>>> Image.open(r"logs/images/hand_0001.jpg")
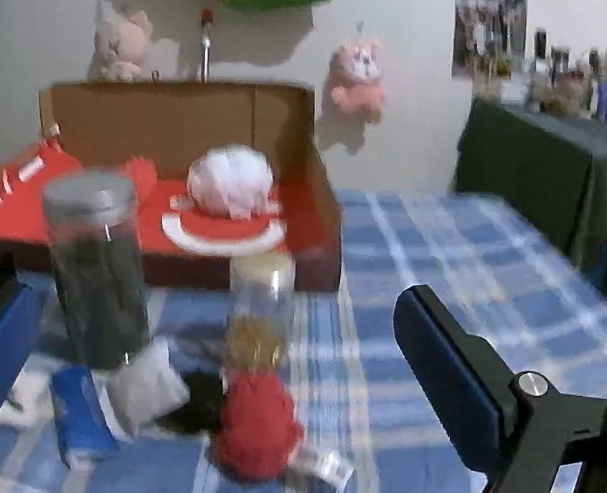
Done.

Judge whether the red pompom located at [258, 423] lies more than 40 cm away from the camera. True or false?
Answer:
false
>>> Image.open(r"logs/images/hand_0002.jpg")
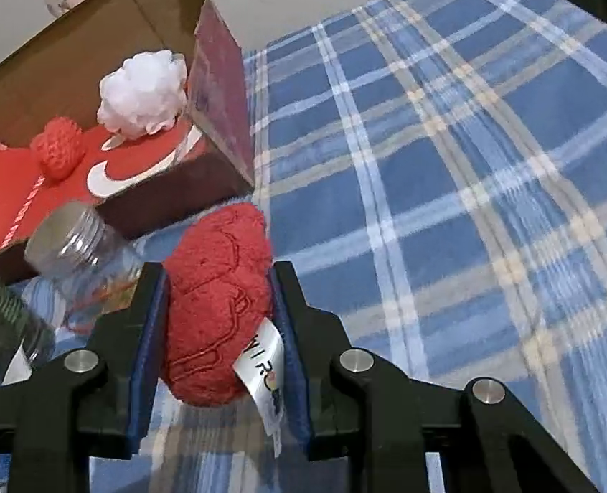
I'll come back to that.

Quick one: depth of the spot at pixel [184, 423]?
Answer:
approx. 17.8 cm
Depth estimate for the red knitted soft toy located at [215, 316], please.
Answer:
approx. 10.9 cm
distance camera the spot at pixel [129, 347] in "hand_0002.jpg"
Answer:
approx. 8.1 cm
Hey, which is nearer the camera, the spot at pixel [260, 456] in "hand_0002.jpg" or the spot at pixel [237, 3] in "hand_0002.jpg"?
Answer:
the spot at pixel [260, 456] in "hand_0002.jpg"
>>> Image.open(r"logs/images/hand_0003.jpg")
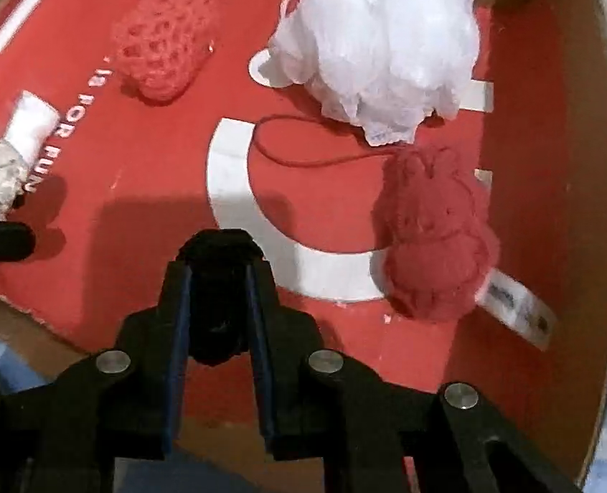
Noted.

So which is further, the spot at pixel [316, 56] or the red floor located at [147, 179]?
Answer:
the red floor located at [147, 179]
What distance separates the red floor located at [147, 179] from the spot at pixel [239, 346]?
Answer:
approx. 12.4 cm
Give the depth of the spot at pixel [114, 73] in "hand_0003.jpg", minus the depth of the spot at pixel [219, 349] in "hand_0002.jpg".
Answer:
14.4 cm
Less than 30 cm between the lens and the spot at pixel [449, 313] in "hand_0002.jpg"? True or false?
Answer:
true
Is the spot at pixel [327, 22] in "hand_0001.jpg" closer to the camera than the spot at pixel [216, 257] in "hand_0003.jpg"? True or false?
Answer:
false
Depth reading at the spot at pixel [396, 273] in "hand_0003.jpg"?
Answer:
approx. 16.1 cm
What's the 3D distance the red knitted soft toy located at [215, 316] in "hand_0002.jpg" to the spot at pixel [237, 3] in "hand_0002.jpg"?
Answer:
approx. 128.9 cm
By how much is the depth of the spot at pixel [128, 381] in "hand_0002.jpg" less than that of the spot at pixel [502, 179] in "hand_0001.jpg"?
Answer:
112.2 cm
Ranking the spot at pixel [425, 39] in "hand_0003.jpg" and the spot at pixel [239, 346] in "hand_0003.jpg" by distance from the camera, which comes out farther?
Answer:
the spot at pixel [425, 39] in "hand_0003.jpg"
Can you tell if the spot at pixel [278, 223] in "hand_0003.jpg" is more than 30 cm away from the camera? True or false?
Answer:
false
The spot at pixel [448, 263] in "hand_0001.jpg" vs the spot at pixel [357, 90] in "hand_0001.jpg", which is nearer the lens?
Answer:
the spot at pixel [448, 263] in "hand_0001.jpg"
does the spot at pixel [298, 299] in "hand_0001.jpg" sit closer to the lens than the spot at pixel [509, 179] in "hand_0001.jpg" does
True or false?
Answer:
true
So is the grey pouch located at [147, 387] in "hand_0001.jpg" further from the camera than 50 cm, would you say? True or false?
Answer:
false
